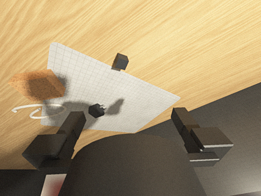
Question: lateral delta fingertips to the block seen at 121,61
(in cm) Just the number. Count right as positive.
Answer: -1.1

Question: would 21 cm of forward travel leave the gripper short of the block seen at 121,61
True or false?
Answer: false

